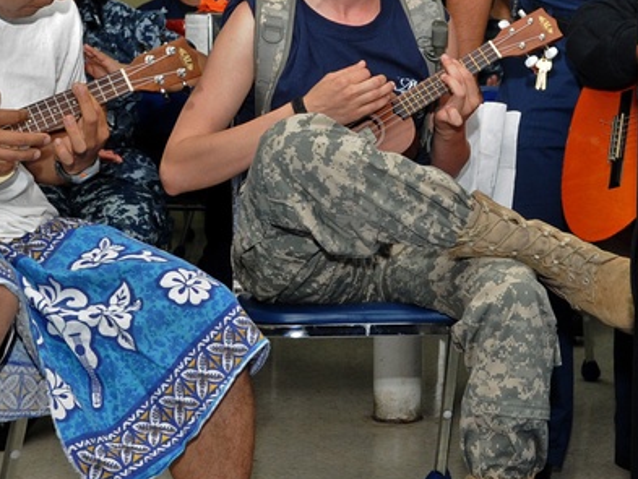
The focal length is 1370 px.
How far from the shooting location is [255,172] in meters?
2.15

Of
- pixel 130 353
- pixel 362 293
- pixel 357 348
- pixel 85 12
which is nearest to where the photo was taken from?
pixel 130 353

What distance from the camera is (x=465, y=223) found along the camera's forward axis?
6.92 ft

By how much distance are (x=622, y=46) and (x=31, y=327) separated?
1115 millimetres

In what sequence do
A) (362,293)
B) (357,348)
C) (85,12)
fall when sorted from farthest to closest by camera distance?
(357,348), (85,12), (362,293)

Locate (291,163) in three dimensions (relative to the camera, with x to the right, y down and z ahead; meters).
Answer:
(-0.04, -0.12, 2.11)

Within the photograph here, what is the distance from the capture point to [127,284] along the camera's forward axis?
1953 mm

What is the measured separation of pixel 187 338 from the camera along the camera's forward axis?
1.92 meters

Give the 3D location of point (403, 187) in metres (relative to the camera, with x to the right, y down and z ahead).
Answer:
(0.13, -0.08, 2.08)

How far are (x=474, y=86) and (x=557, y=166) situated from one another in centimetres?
43

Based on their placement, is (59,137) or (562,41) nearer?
(59,137)

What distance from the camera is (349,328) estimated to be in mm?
2231

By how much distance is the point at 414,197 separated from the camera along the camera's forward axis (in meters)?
2.09

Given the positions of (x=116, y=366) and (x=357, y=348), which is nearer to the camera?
(x=116, y=366)

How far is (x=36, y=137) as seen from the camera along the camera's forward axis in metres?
2.07

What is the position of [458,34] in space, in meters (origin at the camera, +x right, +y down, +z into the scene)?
(0.27, -0.40, 2.67)

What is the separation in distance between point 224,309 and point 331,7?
0.77m

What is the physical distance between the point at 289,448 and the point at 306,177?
1.25m

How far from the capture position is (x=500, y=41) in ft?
8.24

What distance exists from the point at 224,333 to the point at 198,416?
0.12 meters

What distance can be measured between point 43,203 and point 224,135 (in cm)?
31

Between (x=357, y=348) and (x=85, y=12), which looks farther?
(x=357, y=348)

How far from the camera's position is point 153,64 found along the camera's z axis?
2.47 metres
